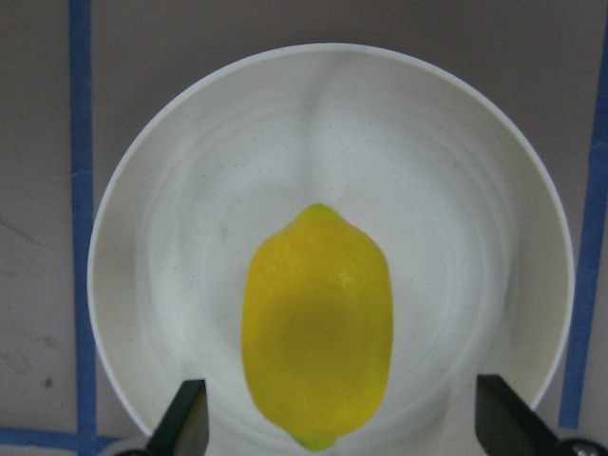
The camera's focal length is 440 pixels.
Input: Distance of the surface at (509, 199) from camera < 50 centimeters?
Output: Yes
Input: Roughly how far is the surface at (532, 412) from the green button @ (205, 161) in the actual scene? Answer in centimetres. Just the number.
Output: Not in the image
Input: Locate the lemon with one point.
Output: (319, 322)
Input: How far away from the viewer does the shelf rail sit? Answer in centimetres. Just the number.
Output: Not found
